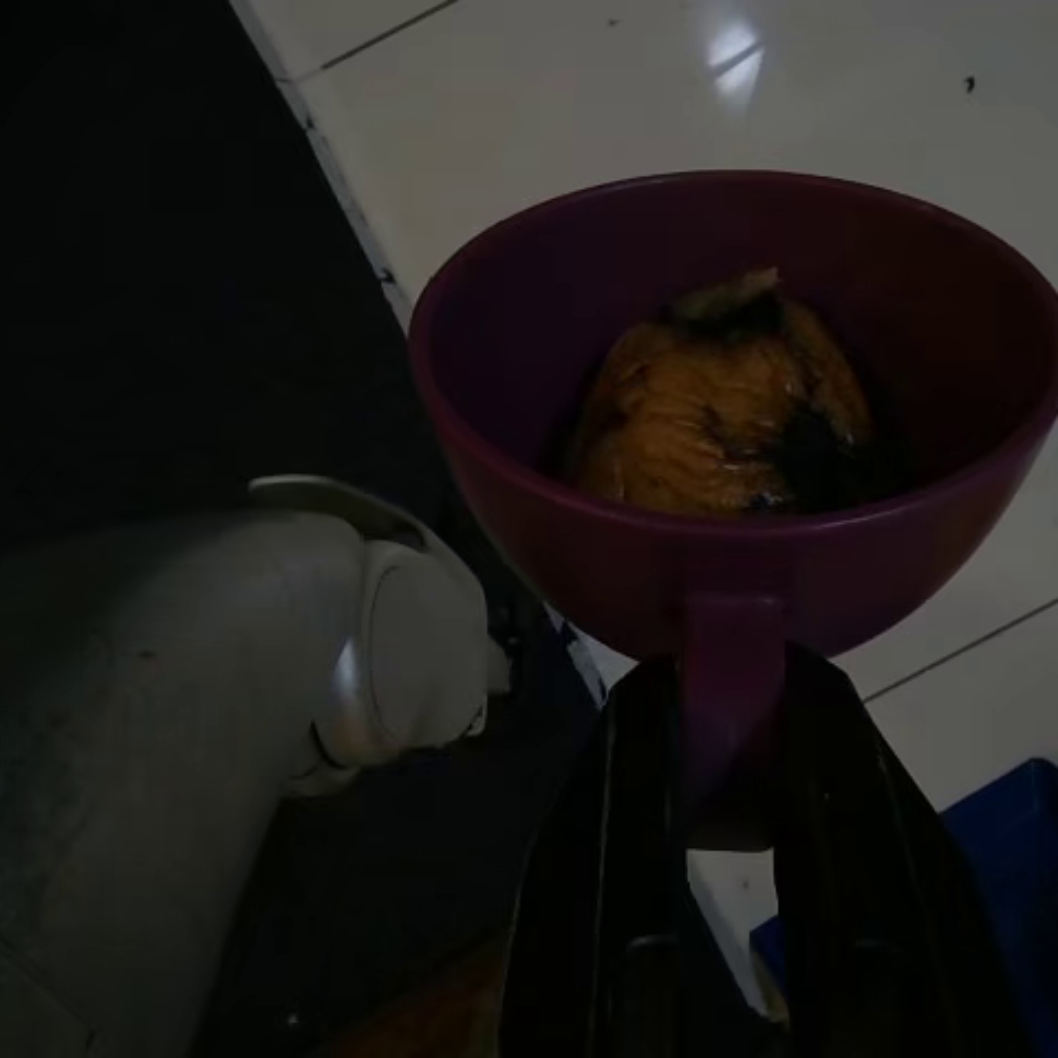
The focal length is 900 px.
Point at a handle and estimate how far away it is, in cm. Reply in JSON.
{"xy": [735, 633], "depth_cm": 9.5}
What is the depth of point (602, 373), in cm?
15.3
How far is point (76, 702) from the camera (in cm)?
14.5
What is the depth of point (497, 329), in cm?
14.3
